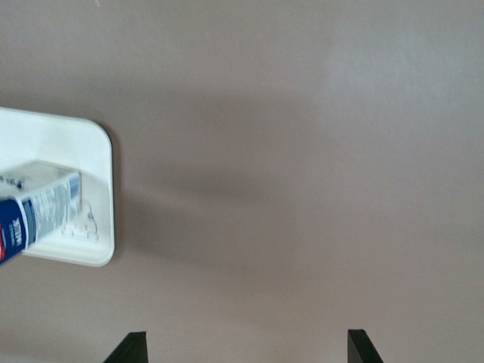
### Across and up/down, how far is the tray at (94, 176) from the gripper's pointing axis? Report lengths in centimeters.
left: 23.6 cm and up: 7.4 cm

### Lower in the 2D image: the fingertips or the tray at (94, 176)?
the fingertips

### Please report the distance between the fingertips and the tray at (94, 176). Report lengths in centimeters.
about 41.2 cm

